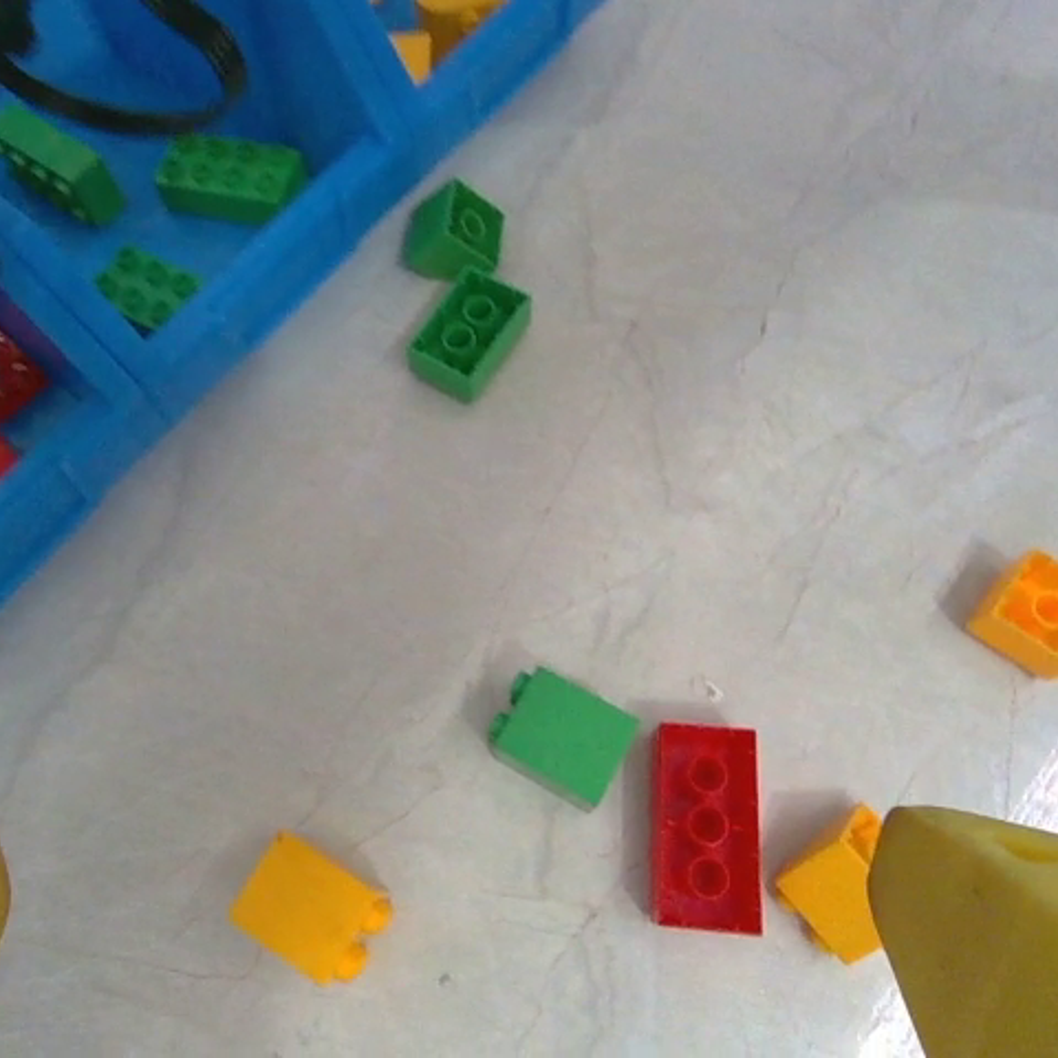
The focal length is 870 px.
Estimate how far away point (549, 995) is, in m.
0.283
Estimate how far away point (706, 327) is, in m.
0.371
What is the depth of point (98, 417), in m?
0.316
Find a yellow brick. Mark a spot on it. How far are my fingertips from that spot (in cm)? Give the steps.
Where the fingertips would meet: pixel (435, 859), depth ~ 9.3 cm
Yellow brick: pixel (309, 904), depth ~ 27.0 cm
Forward = object depth - fingertip depth = 27.0 - 9.3 = 17.7 cm
Right of the fingertips ~ -3.8 cm
Down from the fingertips ~ 8.2 cm
Total distance = sqrt(forward**2 + right**2 + down**2) = sqrt(17.7**2 + (-3.8)**2 + 8.2**2) = 19.9 cm
